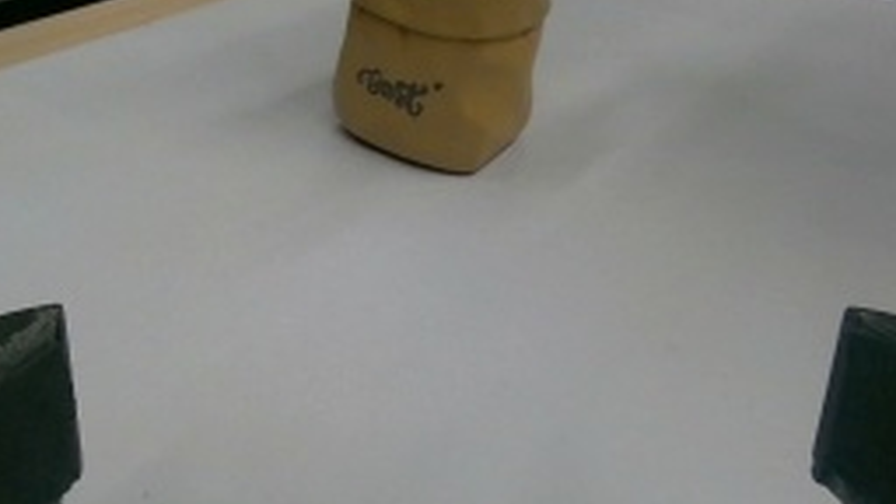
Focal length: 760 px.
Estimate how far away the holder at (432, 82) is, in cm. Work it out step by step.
Actual size ≈ 7.3 cm
Edges: (348, 35), (531, 66)
Size in pixels = √((531 - 348)² + (66 - 35)²) = 186 px
Depth = focal length · actual size / size in pixels = 760 · 7.3 / 186 = 29.8 cm
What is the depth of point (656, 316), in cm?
25.5
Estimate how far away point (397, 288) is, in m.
0.259
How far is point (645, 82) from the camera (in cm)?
40.3
